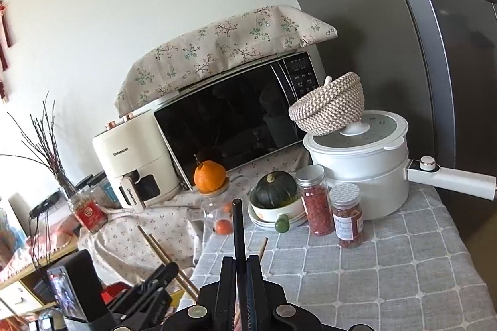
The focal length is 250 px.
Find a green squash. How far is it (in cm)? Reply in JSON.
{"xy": [276, 189], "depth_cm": 55.5}
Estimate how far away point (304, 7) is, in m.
0.684
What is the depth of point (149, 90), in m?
0.514
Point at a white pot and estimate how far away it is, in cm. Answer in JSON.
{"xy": [367, 153], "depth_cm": 38.3}
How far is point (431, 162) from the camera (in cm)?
35.7
